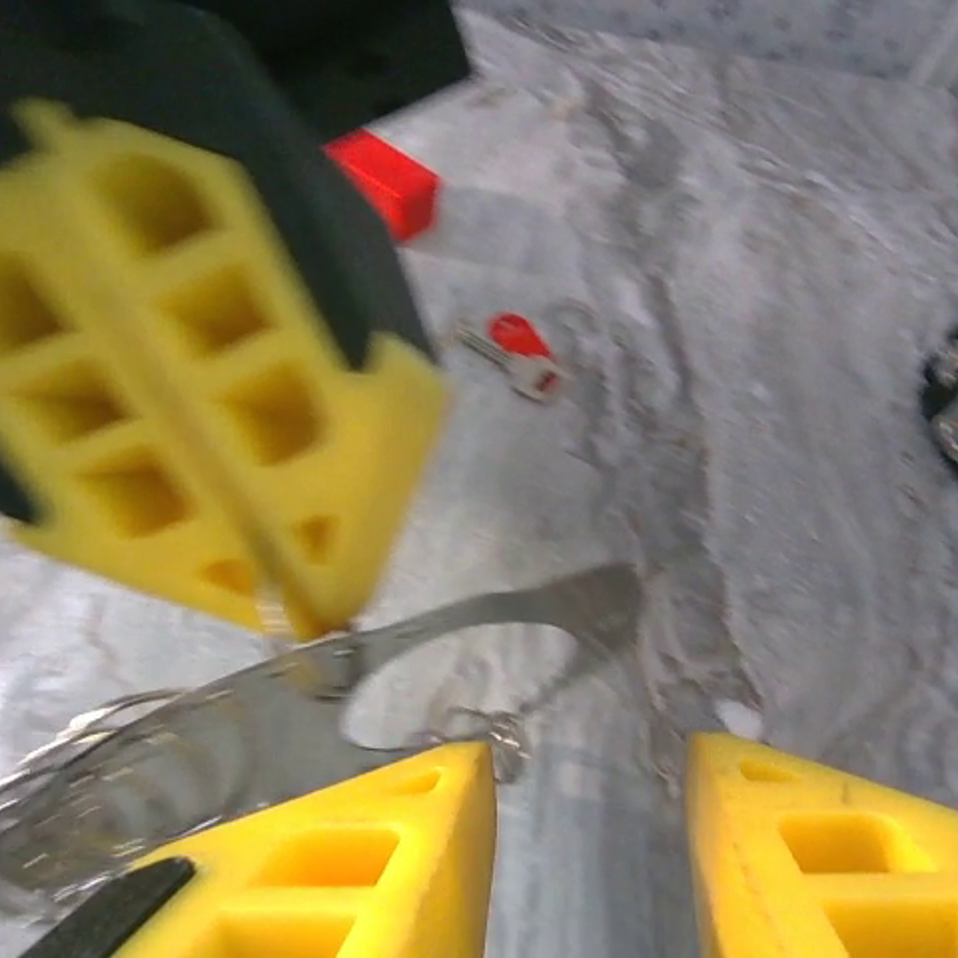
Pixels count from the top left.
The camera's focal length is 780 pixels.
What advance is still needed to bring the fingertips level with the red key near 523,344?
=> 29.6 cm more.
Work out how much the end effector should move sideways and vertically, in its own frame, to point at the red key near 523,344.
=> Aligning the claw with the red key near 523,344 in gripper coordinates takes 2.8 cm left and 2.9 cm down.
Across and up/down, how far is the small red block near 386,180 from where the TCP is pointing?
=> I'd say 9.5 cm left and 4.3 cm up.
